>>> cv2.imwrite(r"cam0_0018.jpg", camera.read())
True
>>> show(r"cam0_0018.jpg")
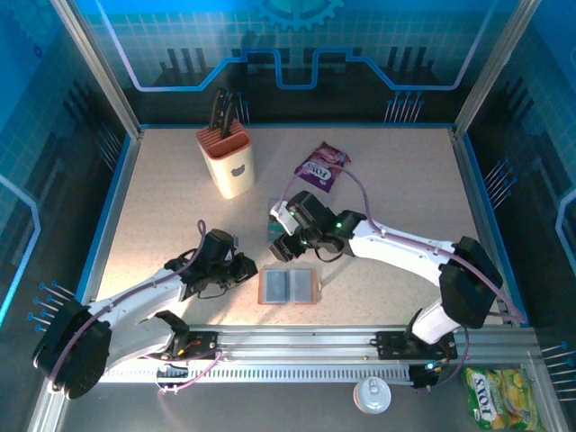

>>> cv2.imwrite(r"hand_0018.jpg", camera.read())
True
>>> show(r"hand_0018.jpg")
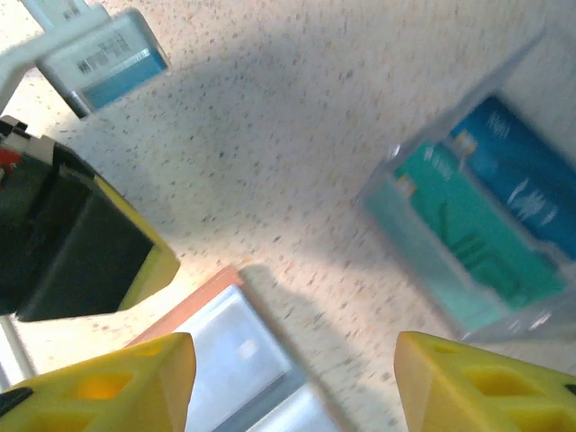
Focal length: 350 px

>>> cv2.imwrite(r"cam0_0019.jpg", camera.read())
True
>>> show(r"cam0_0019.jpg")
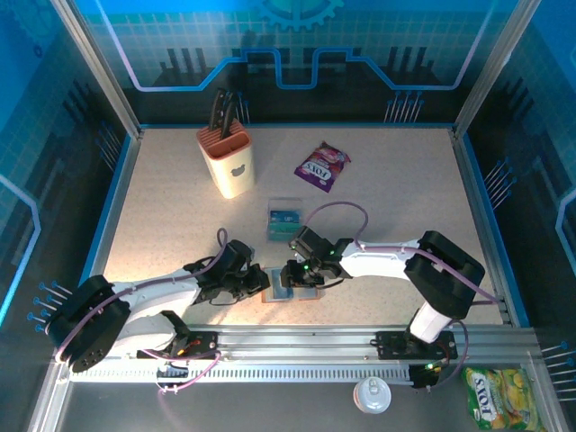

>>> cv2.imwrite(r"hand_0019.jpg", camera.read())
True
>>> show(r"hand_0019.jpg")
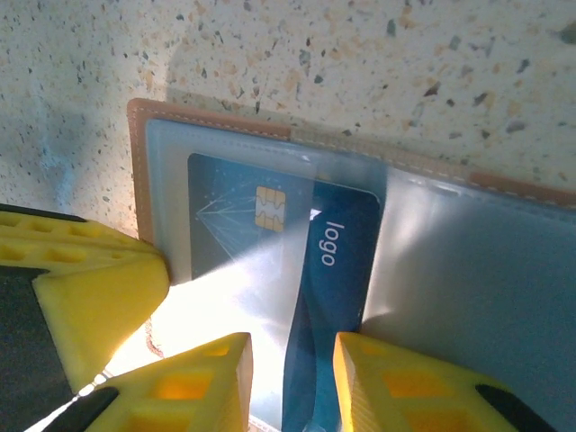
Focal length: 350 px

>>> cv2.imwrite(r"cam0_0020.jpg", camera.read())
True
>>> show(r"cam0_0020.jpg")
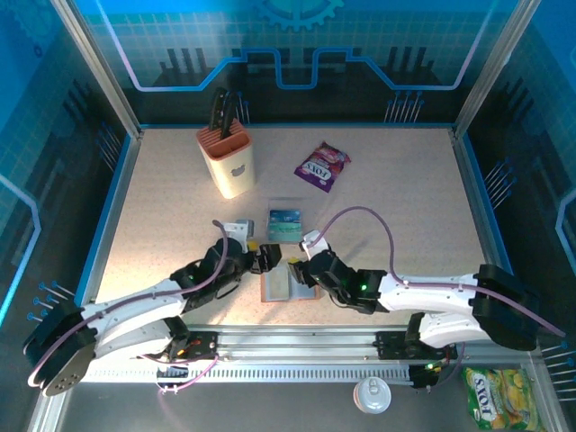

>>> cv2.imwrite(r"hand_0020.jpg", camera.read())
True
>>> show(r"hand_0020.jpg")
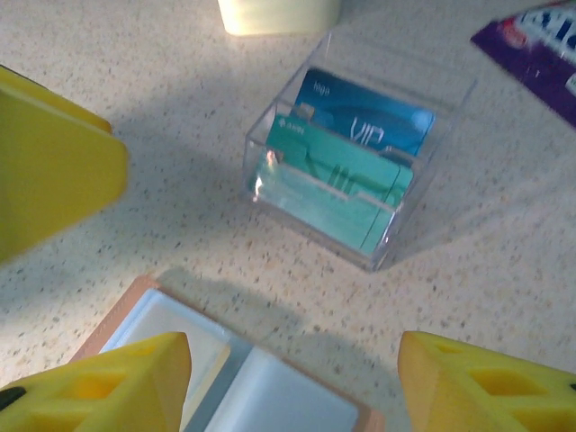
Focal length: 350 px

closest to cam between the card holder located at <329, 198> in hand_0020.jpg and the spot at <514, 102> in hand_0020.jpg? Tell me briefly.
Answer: I'd say the card holder located at <329, 198> in hand_0020.jpg.
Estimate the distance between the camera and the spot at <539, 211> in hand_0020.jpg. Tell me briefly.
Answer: 0.229 m, roughly.
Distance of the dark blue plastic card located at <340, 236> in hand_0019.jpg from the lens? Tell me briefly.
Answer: It's about 0.082 m away.
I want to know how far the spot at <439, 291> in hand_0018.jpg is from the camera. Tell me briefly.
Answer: It's about 0.200 m away.
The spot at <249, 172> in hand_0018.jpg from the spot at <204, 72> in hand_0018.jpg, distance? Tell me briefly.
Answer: Looks like 0.090 m.
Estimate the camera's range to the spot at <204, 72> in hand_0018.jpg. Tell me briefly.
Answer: Roughly 0.266 m from the viewpoint.
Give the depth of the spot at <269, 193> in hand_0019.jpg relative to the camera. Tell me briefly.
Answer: About 0.090 m from the camera.
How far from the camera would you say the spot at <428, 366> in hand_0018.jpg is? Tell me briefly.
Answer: Looks like 0.072 m.
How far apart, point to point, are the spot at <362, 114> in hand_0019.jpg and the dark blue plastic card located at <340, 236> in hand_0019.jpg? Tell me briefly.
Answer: Just about 0.028 m.
